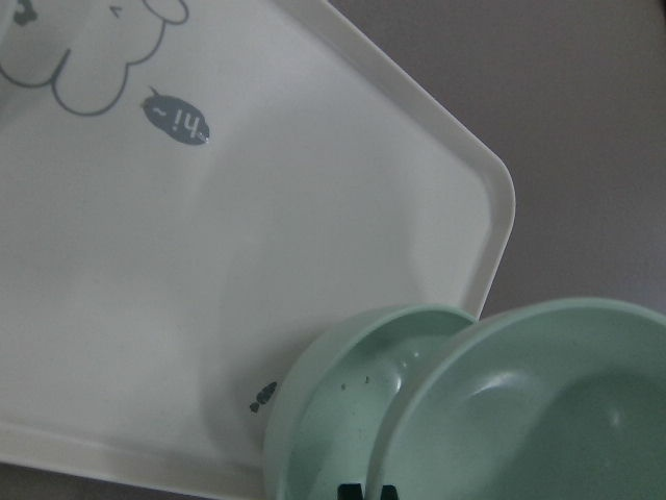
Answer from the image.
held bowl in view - Yes.
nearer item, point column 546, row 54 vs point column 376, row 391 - Point column 376, row 391.
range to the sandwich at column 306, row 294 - No sandwich in this image.
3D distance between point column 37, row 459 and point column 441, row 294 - 21.6 cm.
